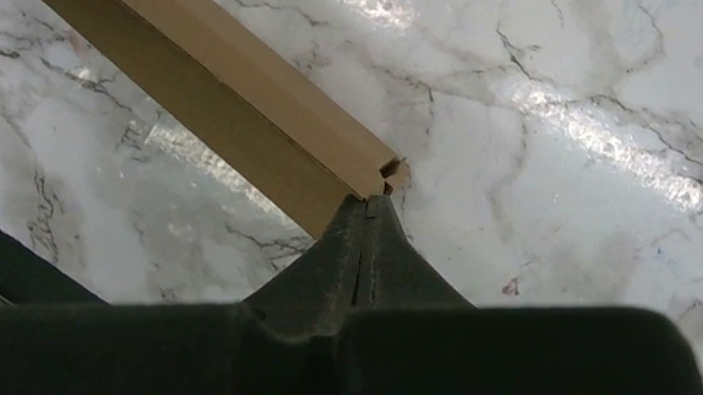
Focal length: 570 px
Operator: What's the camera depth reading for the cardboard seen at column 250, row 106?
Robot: about 15.6 cm
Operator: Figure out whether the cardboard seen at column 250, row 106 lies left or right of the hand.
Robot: left
